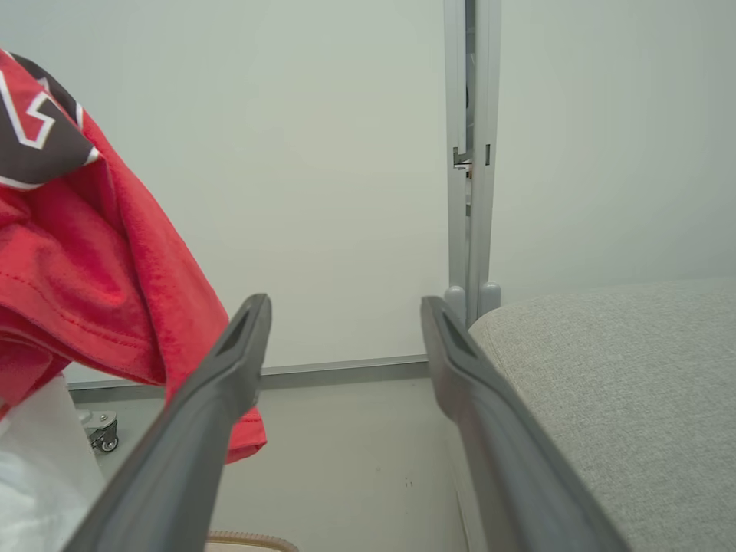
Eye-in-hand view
I'd like the distance from the camera to point <665, 450>. (Unit: centimetres) Round it. Format: JSON
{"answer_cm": 27}
What's the straight distance from point <534, 55> over to point <325, 362>? (Unit: centimetres) Round it. Format: JSON
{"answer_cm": 67}
Does point <18, 146> appear deeper in the image than the seat at <670, 383>? Format: JSON
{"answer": false}
Is point <174, 467> or is point <534, 55> the farther one from the camera? Format: JSON
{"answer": "point <534, 55>"}
What's the distance to point <325, 362> from the camera position? (Unit: centimetres) Round it. Format: JSON
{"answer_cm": 82}
Is point <136, 413> further away from the camera than point <356, 524>? Format: JSON
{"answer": true}
